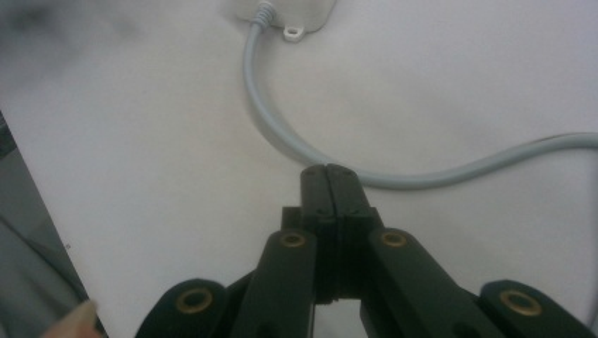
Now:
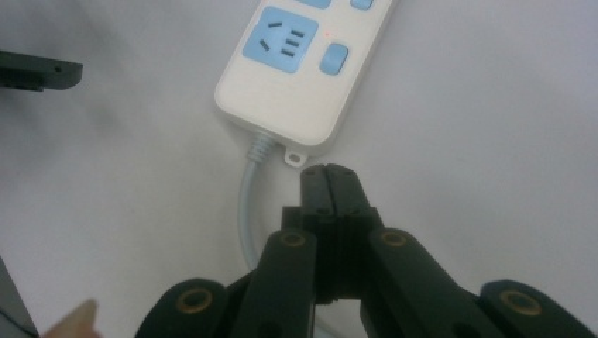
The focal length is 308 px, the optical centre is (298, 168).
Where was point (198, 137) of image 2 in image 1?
[207, 31]
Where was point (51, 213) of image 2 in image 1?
[66, 99]
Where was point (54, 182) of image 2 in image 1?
[72, 75]
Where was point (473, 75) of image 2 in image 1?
out of view
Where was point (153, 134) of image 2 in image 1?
[166, 33]
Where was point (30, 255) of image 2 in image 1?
[40, 134]
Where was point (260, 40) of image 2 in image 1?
out of view
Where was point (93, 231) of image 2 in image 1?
[104, 109]
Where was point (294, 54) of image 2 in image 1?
out of view
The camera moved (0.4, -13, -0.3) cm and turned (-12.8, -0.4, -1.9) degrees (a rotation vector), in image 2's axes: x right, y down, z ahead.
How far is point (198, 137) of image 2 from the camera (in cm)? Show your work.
In image 1: (207, 31)
Lens distortion: small
With the camera's turn undone = (207, 31) rotated by (12.8, 0.4, 1.9) degrees = (203, -65)
Shift in y = -65 - 137 = -202 px
Pixels from centre = -65 - 168 = -233 px
Depth = (focal length * move down - pixels from centre * move ahead) / shift = (308 * (-13) - (-233) * (-0.3)) / (-202) = (-4004 - 69.9) / (-202) = -4073.9 / (-202) = 20.2 cm
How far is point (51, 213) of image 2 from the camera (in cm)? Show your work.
In image 1: (66, 99)
Lens distortion: small
With the camera's turn undone = (66, 99) rotated by (12.8, 0.4, 1.9) degrees = (54, 14)
Shift in y = 14 - 213 = -199 px
Pixels from centre = 14 - 168 = -154 px
Depth = (focal length * move down - pixels from centre * move ahead) / shift = (308 * (-13) - (-154) * (-0.3)) / (-199) = (-4004 - 46.2) / (-199) = -4050.2 / (-199) = 20.4 cm
